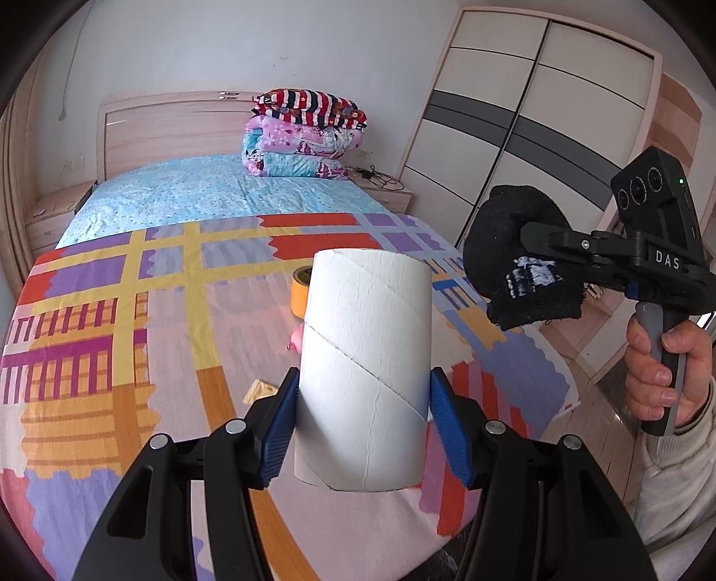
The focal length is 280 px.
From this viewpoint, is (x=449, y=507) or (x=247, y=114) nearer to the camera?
(x=449, y=507)

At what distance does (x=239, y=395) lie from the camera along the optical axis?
0.202m

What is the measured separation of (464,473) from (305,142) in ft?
5.116

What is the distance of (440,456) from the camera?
214 mm

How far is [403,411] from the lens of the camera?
96 mm

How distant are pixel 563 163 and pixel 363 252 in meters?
1.812

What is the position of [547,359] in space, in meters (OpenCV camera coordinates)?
(0.295, 0.087, 0.370)

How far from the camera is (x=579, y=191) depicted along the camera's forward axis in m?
1.148

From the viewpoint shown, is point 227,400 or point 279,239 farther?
point 279,239

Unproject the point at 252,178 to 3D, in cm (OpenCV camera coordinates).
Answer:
(-58.5, -65.9, 122.1)

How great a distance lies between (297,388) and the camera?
10.8 cm

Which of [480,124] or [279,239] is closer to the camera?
[279,239]

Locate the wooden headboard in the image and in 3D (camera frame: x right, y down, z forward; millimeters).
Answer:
(179,125), at (-1139, -1106, 1113)

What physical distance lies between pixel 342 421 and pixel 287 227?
0.376 metres

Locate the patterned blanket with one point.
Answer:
[112, 313]

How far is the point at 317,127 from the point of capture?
125.8 cm

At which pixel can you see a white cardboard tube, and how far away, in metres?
[365,371], 0.097 metres

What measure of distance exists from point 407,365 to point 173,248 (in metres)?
0.347

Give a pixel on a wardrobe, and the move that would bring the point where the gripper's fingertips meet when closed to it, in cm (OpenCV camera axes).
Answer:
(537, 125), offset (110.7, -119.7, 108.9)

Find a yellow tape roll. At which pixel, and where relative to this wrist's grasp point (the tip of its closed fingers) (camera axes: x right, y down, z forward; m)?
[299, 286], offset (-0.064, -0.054, 0.129)

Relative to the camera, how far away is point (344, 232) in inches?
17.76

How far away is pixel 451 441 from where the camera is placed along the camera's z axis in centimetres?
8.1
